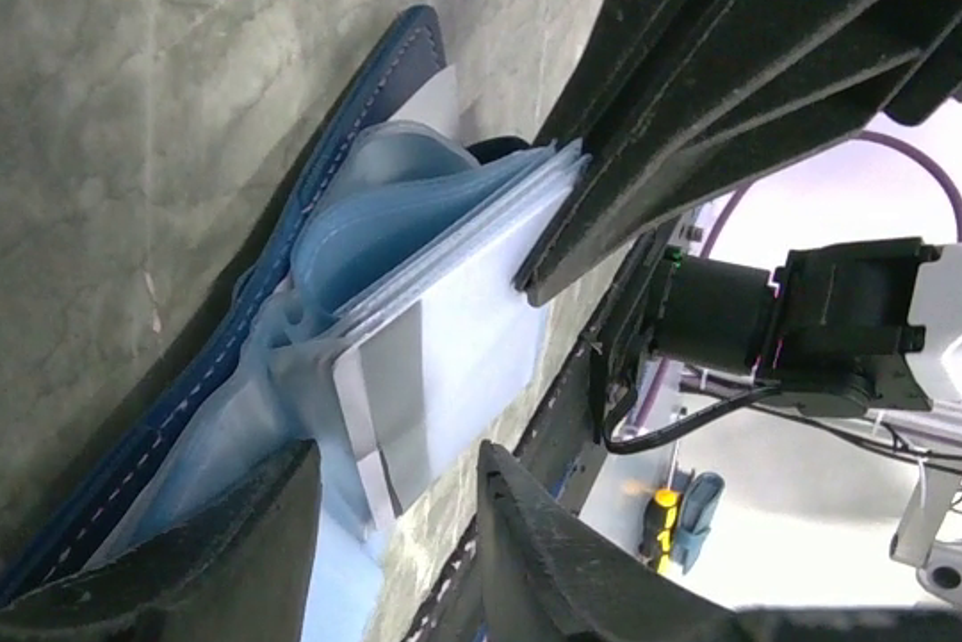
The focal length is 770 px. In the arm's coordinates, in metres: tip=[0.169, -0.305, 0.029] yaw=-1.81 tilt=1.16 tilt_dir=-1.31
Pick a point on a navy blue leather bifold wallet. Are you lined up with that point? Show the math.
Navy blue leather bifold wallet: at (403, 63)
Where the gripper would land if lowered vertically: (384, 450)
Gap right in the picture ≈ 0.031 m
Gap up in the picture ≈ 0.068 m
Picture right, in the arm's axes = (cos(yaw), sin(yaw)) = (cos(-1.81), sin(-1.81)) = (-0.237, -0.972)
Picture up, in the arm's axes = (-sin(yaw), cos(yaw)) = (0.972, -0.237)
Move = gap right × picture right + gap up × picture up = 0.031 × (-0.237, -0.972) + 0.068 × (0.972, -0.237) = (0.059, -0.046) m
Target = tip + move = (0.169, -0.305) + (0.059, -0.046) = (0.228, -0.351) m
Distance to move = √(0.059² + (-0.046)²) = 0.075 m
Lined up (within 0.02 m)? 0.075 ≥ 0.02, so no
